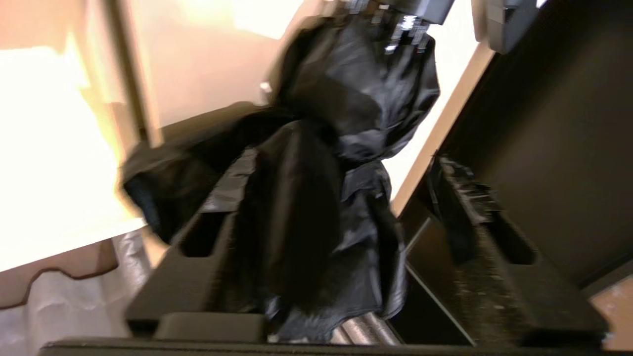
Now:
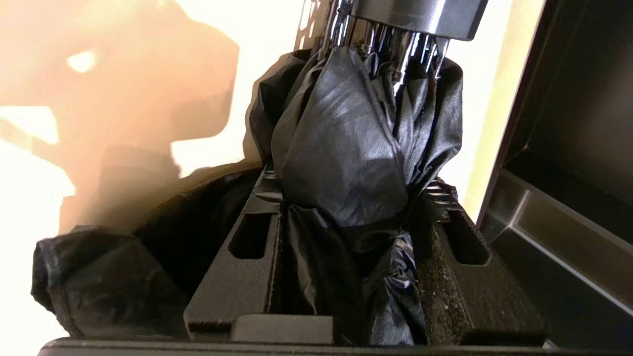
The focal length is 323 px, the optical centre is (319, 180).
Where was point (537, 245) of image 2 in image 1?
[415, 280]
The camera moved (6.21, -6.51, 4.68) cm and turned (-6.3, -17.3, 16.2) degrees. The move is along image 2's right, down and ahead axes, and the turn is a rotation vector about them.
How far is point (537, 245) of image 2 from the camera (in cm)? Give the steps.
Same point in image 1: (415, 280)
Lens distortion: small
With the camera's turn undone = (415, 280) rotated by (6.3, 17.3, -16.2) degrees = (554, 206)
Shift in y = 206 - 245 = -39 px
Pixels from centre = 206 - 180 = 26 px
Depth = (focal length × move down - pixels from centre × move ahead) / shift = (323 × (-6.51) - 26 × 4.68) / (-39) = (-2102.73 - 121.68) / (-39) = -2224.41 / (-39) = 57.0 cm
